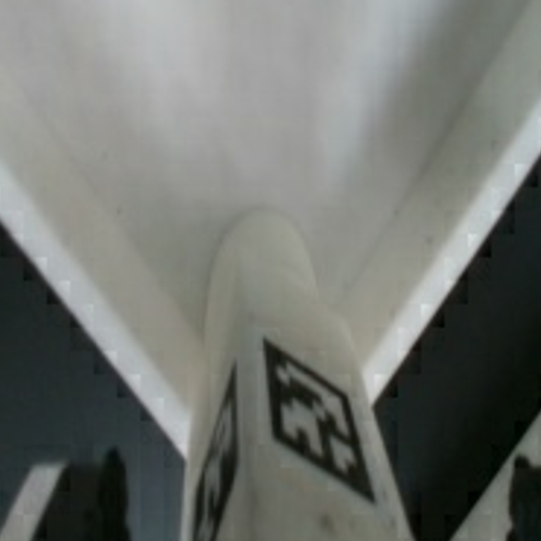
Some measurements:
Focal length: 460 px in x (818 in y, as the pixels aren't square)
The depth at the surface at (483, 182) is 4.7 inches.
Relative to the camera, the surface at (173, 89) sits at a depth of 5.1 inches.
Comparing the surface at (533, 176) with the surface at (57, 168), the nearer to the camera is the surface at (57, 168).
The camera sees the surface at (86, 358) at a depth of 5.8 inches.
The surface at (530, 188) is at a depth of 5.9 inches.
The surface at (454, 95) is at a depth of 5.5 inches.
